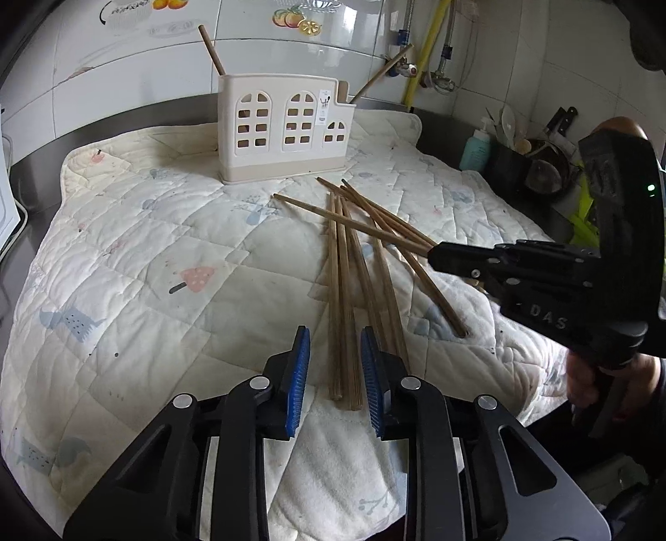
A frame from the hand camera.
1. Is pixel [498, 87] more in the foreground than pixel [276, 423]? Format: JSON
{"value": false}
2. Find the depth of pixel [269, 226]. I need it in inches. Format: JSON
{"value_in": 9.2}
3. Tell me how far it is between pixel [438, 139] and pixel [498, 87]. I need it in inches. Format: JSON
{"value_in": 10.0}
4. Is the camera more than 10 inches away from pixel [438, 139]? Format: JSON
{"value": true}
